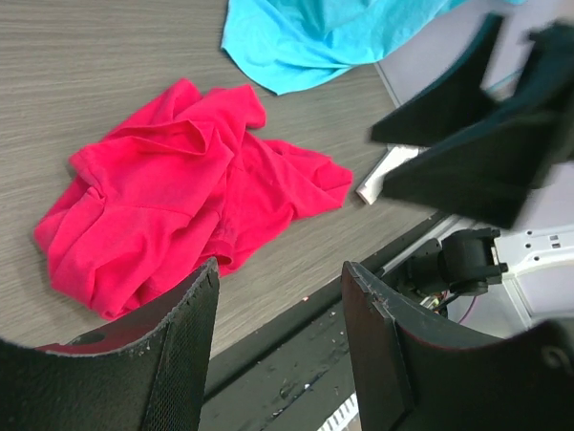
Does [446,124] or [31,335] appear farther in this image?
[31,335]

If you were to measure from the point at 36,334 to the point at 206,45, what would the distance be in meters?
0.41

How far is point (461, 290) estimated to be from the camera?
1.717 feet

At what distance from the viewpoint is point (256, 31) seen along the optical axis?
1.917ft

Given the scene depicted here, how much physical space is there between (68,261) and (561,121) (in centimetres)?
33.6

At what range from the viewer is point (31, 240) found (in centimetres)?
33.6

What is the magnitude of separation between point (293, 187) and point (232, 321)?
18.3cm

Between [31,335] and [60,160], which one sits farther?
[60,160]

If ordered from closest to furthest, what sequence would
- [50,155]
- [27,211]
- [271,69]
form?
[27,211] < [50,155] < [271,69]

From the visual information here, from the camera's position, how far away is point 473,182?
0.20m

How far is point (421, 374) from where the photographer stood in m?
0.07

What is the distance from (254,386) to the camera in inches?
15.97

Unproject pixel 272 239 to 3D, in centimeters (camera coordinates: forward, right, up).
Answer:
(46.3, -1.8, -3.0)

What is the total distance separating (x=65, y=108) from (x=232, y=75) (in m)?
0.23

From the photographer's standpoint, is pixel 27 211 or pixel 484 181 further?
pixel 27 211

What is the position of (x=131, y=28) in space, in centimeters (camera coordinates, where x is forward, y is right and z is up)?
(46.8, -19.4, 23.3)

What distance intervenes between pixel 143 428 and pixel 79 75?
1.446 ft

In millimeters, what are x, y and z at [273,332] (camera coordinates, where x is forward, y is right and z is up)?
(447, -16, -140)

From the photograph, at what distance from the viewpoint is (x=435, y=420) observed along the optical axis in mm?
63

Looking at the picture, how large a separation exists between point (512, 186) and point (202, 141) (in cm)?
29.4

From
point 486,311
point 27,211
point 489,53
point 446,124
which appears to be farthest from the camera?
point 486,311

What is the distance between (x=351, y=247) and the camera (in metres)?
0.56

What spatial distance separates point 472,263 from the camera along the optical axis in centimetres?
49.7
